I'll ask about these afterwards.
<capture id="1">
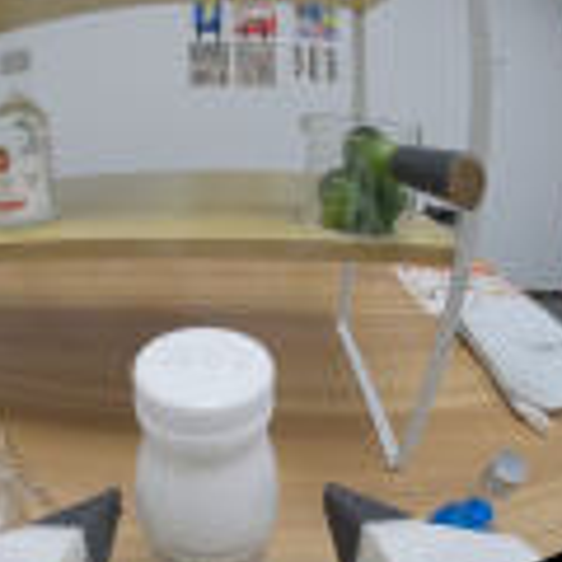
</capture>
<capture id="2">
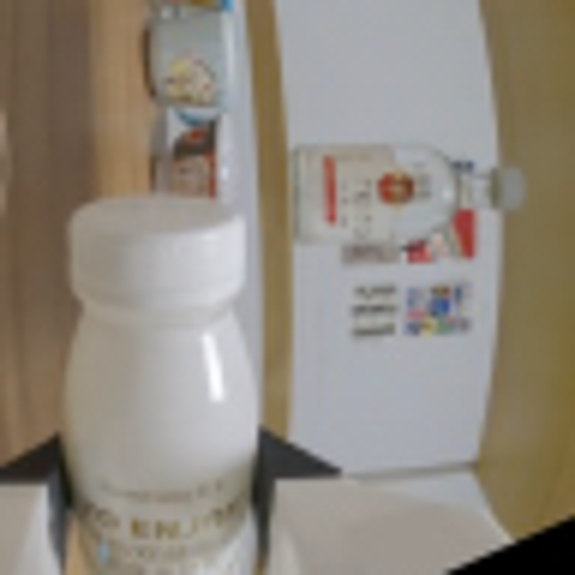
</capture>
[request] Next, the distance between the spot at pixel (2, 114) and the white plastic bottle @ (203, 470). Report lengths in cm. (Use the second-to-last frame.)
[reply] 19.1 cm.
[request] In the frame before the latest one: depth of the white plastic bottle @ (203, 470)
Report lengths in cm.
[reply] 9.5 cm.
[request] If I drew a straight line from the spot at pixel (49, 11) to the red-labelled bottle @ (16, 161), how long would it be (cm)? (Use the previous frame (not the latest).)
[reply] 19.6 cm.
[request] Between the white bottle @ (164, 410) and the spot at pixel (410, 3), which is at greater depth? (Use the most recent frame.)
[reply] The spot at pixel (410, 3).
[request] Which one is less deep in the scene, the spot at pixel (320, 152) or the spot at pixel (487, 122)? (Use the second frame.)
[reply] The spot at pixel (320, 152).
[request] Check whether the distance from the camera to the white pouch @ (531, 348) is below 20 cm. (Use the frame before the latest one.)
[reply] No.
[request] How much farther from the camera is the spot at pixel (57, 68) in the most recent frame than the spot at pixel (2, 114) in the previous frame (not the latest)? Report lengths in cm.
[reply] 15.7 cm.
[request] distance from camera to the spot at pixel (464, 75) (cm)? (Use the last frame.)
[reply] 191.6 cm.
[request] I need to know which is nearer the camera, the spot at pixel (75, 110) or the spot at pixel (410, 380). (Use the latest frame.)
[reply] The spot at pixel (75, 110).
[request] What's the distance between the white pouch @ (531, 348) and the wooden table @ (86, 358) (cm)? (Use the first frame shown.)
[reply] 45.5 cm.
